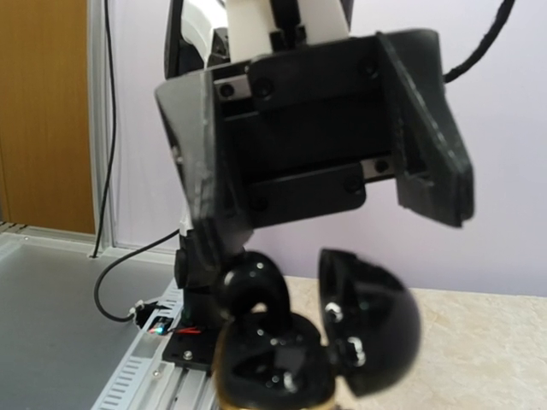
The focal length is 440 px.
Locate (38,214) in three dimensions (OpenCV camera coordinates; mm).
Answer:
(-836, 35, 1466)

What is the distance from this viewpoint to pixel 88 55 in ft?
2.320

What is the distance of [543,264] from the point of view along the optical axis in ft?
2.502

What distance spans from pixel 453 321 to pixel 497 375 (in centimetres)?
13.2

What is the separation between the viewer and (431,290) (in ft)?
2.432

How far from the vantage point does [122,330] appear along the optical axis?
580mm

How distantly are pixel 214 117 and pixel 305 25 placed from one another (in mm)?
116

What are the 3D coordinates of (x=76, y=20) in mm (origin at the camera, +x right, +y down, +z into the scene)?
(-591, -568, 1212)

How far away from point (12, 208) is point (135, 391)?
1.295 meters

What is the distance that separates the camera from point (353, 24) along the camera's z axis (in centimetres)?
65.9

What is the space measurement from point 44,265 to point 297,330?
763 millimetres

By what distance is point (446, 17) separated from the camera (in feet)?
2.088

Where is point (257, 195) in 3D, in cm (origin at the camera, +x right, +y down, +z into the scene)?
(-0.5, -0.4, 17.3)

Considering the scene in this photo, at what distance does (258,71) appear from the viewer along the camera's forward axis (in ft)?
0.501

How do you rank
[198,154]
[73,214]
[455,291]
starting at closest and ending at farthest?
[198,154] → [455,291] → [73,214]

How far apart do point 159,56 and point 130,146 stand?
173mm

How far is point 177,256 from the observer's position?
0.548 meters

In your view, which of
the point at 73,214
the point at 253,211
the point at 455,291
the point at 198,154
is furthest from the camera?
the point at 73,214

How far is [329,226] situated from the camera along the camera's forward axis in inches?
30.81

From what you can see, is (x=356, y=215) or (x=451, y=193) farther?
(x=356, y=215)

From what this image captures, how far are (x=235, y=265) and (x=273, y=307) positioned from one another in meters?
0.014

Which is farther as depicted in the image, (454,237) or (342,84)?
(454,237)
